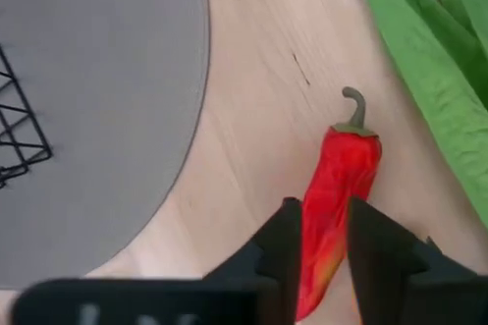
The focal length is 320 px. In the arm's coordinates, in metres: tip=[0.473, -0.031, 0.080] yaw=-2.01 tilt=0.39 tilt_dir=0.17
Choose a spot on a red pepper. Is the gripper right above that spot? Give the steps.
Red pepper: at (340, 181)
Spot straight below the gripper: (332, 195)
Gap right in the picture ≈ 0.003 m
Gap up in the picture ≈ 0.007 m
Picture right, in the arm's axes = (cos(yaw), sin(yaw)) = (cos(-2.01), sin(-2.01)) = (-0.425, -0.905)
Picture up, in the arm's axes = (-sin(yaw), cos(yaw)) = (0.905, -0.425)
Move = gap right · picture right + gap up · picture up = 0.003 · (-0.425, -0.905) + 0.007 · (0.905, -0.425) = (0.005, -0.006) m
Goal = tip + move = (0.473, -0.031) + (0.005, -0.006) = (0.478, -0.037) m
Distance to move = √(0.005² + (-0.006)²) = 0.008 m
Lined up (within 0.02 m)? 0.008 < 0.02, so yes
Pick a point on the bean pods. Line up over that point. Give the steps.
Bean pods: at (485, 132)
Spot straight below the gripper: (332, 195)
Gap right in the picture ≈ 0.065 m
Gap up in the picture ≈ 0.031 m
Picture right, in the arm's axes = (cos(yaw), sin(yaw)) = (cos(-2.01), sin(-2.01)) = (-0.425, -0.905)
Picture up, in the arm's axes = (-sin(yaw), cos(yaw)) = (0.905, -0.425)
Move = gap right · picture right + gap up · picture up = 0.065 · (-0.425, -0.905) + 0.031 · (0.905, -0.425) = (0.000, -0.072) m
Goal = tip + move = (0.473, -0.031) + (0.000, -0.072) = (0.473, -0.103) m
Distance to move = √(0.000² + (-0.072)²) = 0.072 m
Already lined up (within 0.02 m)? 0.072 ≥ 0.02, so no
